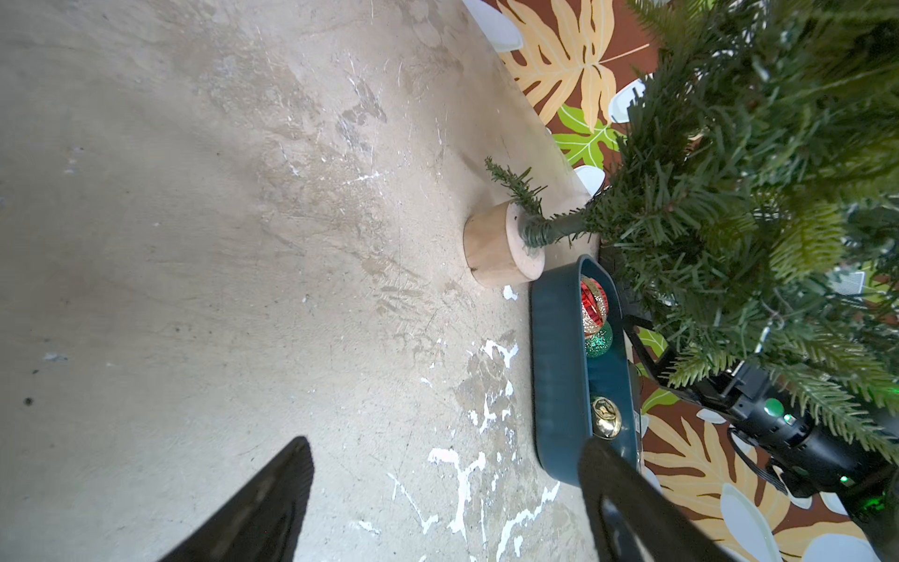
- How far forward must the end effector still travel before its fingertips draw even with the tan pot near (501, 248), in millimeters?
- approx. 198mm
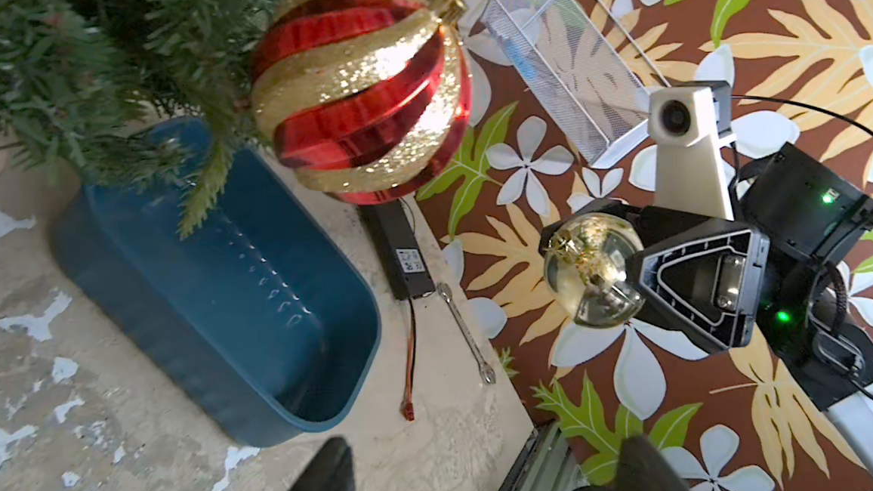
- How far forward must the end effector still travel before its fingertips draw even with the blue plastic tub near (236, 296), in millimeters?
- approx. 284mm
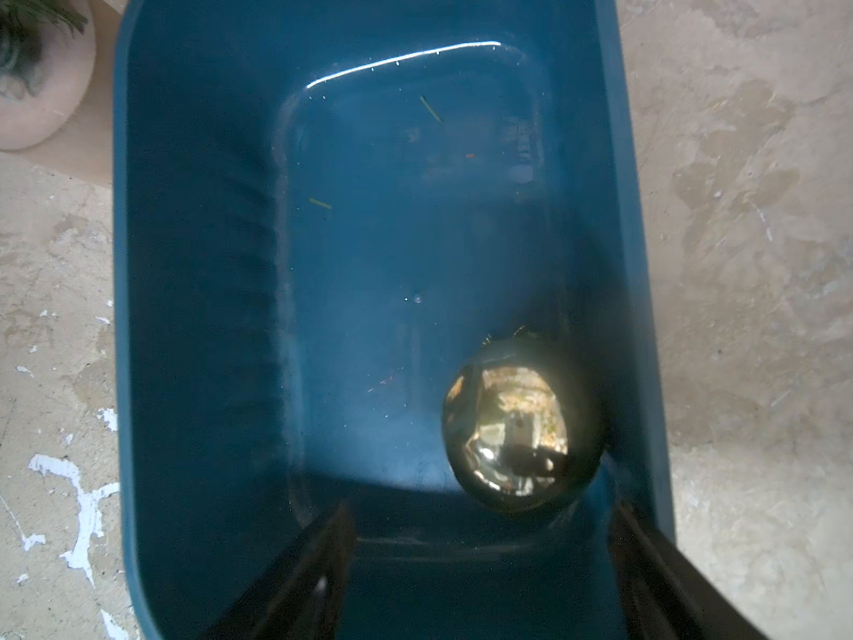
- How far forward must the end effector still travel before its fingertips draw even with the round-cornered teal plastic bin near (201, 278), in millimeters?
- approx. 71mm
